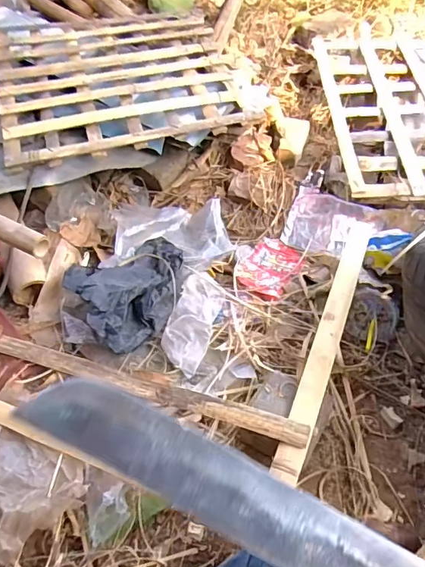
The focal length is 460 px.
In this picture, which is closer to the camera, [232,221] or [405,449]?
[405,449]

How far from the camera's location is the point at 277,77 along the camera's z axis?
1239 mm

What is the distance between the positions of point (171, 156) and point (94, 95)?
231 millimetres

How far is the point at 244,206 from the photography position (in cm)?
104.4

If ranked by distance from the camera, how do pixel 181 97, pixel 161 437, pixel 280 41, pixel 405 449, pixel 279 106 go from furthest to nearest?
pixel 280 41 > pixel 279 106 > pixel 181 97 > pixel 405 449 > pixel 161 437

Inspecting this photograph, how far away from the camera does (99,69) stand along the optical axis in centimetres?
115.6

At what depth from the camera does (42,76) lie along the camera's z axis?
1120mm

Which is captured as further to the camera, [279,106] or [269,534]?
[279,106]

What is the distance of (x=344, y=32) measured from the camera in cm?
129.4

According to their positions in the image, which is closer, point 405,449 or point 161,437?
point 161,437

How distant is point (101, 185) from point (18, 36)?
53.6 cm

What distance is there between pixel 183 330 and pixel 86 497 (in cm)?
27.9

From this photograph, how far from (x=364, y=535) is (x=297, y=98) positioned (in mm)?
1159

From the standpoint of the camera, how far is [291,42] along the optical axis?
1322 mm

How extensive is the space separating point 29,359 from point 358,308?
21.49 inches

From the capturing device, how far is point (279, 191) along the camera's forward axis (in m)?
1.04

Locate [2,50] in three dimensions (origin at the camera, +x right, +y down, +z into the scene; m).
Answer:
(-0.541, -0.601, 1.183)

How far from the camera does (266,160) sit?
3.527 ft

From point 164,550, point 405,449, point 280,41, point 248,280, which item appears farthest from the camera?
point 280,41

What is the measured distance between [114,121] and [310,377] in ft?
2.38

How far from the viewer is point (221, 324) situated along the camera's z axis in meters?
0.79

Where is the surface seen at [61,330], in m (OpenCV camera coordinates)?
(-0.262, 0.082, 0.805)

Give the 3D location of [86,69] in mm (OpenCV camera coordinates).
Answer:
(-314, -534, 1146)
